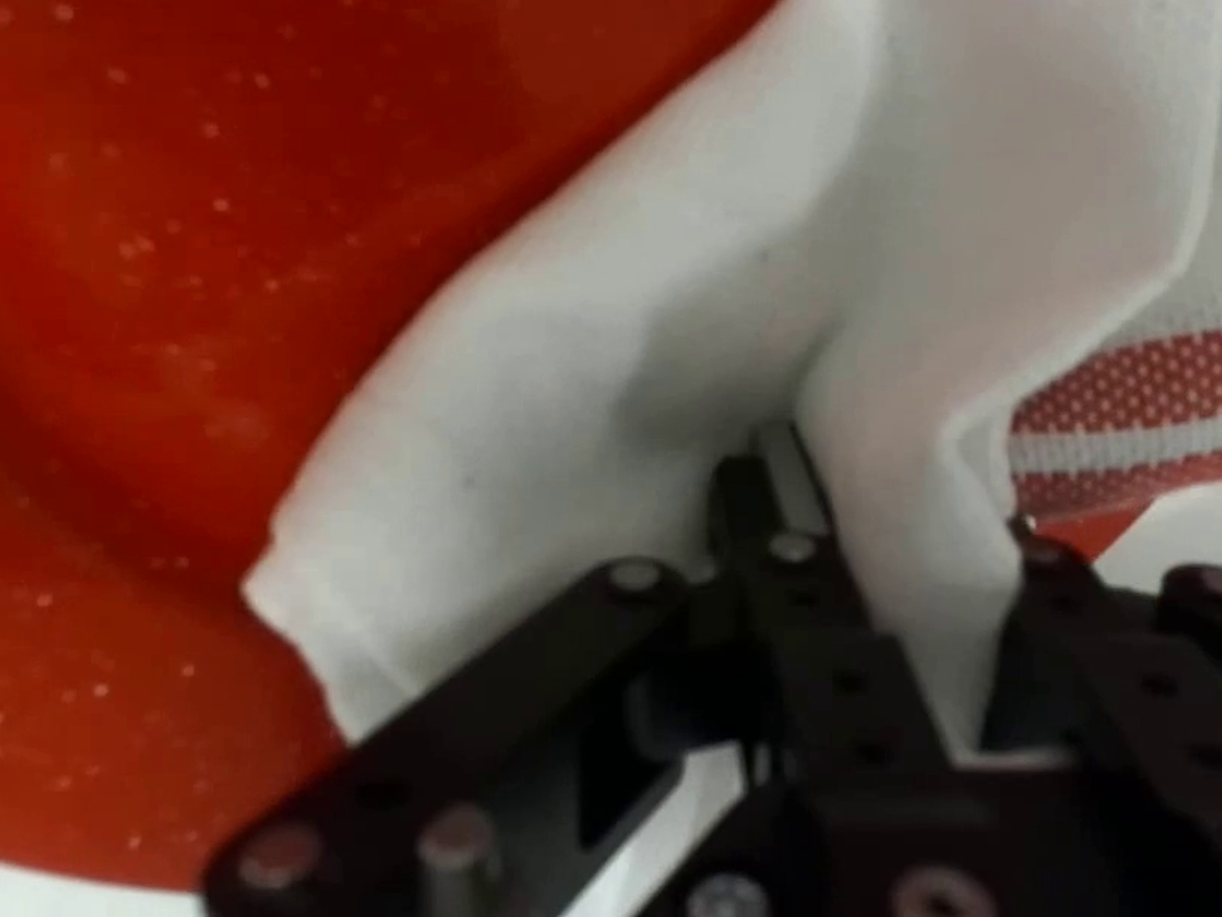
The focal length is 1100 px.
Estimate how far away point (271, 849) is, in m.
0.08
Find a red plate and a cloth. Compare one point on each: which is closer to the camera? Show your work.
Red plate: at (133, 93), depth ≈ 12.0 cm
Cloth: at (1009, 227), depth ≈ 14.2 cm
Compare the depths: 12.0 < 14.2
Closer: red plate
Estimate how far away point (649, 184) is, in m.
0.14
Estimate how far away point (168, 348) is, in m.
0.13
